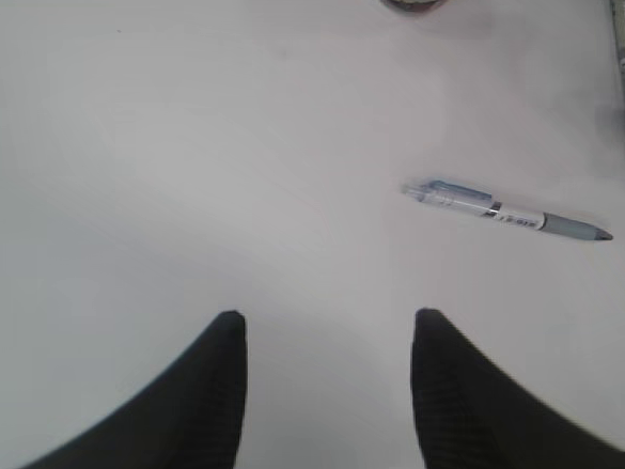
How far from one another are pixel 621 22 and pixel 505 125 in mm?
107

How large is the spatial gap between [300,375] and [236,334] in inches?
7.91

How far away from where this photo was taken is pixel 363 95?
301mm

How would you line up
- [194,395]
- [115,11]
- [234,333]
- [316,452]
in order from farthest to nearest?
1. [316,452]
2. [115,11]
3. [234,333]
4. [194,395]

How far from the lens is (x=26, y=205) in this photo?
0.867ft

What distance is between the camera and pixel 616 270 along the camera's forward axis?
34.3cm

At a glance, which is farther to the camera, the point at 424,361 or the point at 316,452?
the point at 316,452

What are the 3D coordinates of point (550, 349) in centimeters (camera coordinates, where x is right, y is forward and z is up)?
(14.9, 33.4, -7.2)

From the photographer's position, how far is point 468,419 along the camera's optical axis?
8.2 cm

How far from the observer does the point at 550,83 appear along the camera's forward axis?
0.33 meters

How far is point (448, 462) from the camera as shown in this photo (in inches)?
3.74

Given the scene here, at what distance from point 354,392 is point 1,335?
18.5 centimetres

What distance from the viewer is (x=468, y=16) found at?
0.31 metres

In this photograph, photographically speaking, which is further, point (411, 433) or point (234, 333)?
point (411, 433)

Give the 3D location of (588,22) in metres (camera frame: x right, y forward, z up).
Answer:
(0.177, 0.332, 0.136)

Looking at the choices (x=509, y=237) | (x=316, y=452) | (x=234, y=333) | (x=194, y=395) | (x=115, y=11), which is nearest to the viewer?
(x=194, y=395)

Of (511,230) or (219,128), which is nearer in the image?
(219,128)

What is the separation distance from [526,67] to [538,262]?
0.12m

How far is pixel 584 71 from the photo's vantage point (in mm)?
333

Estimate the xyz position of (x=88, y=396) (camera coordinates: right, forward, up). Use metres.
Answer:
(-0.113, 0.274, -0.082)

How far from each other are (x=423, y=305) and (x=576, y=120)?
0.15 metres

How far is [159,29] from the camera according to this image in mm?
274

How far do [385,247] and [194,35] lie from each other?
15.7 cm
